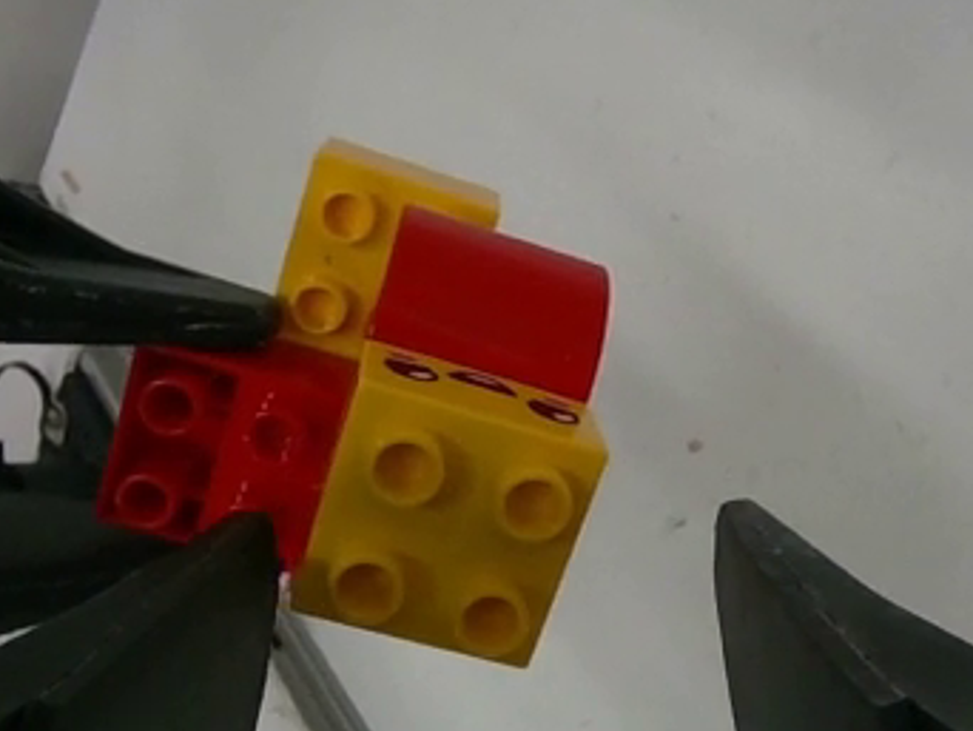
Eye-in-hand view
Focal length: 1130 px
Give your best guess for how wide the yellow lego brick near (462, 476) is. I need it in m. Number only.
Answer:
0.030
Which is nearer in depth, the red lego near (487, 302) or the yellow lego brick near (462, 476)?
Answer:
yellow lego brick
Find the distance between the red lego near (487, 302) and the yellow lego brick near (462, 476). I need it in m. Number only.
Answer:
0.032
